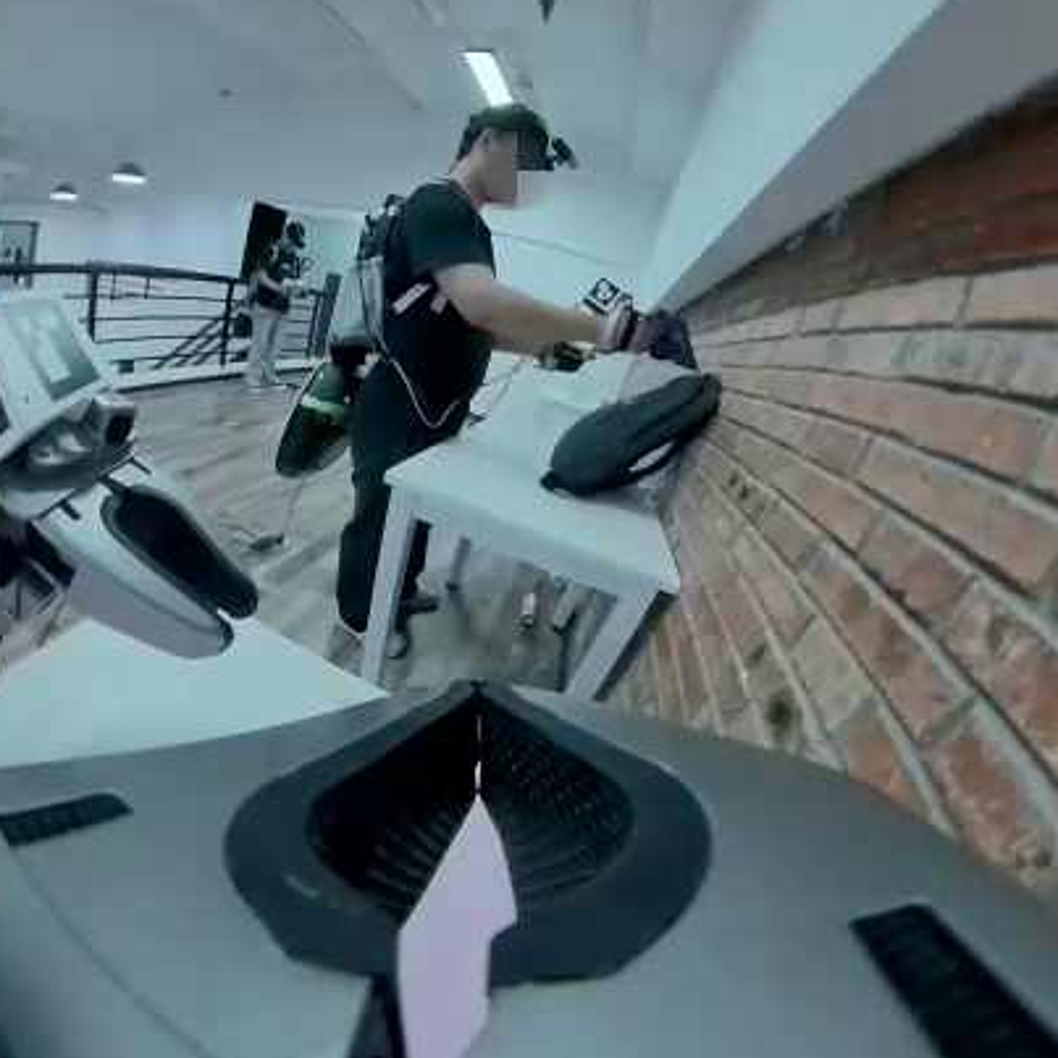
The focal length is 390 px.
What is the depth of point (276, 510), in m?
1.86
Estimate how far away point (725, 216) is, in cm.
63.7
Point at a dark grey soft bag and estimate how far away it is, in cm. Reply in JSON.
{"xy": [631, 434], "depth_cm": 83.2}
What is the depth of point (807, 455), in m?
0.41
